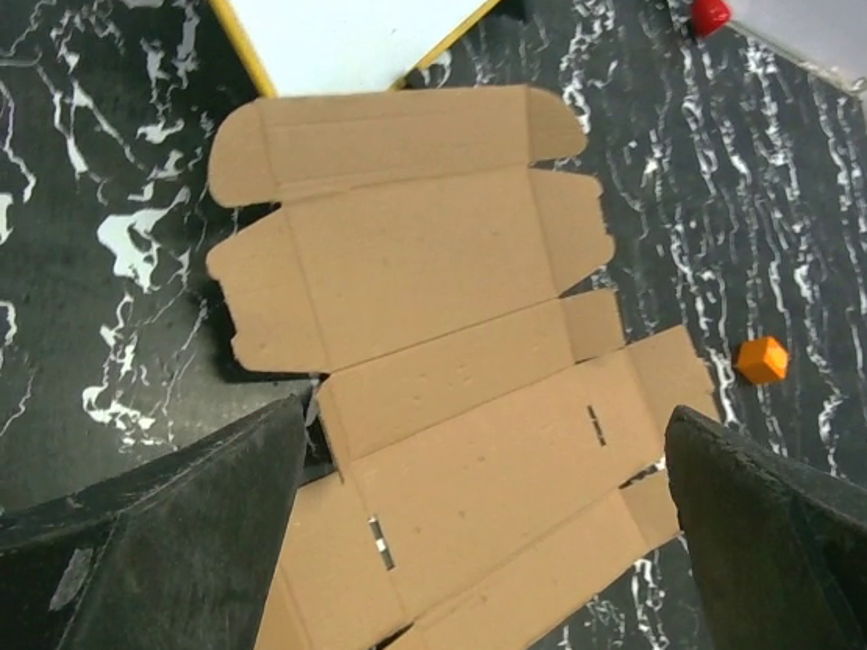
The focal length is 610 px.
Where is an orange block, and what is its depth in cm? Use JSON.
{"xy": [761, 361], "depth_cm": 51.8}
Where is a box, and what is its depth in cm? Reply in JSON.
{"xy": [491, 413], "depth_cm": 38.4}
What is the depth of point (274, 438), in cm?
13.0
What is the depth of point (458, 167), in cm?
36.7
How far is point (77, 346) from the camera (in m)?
0.27
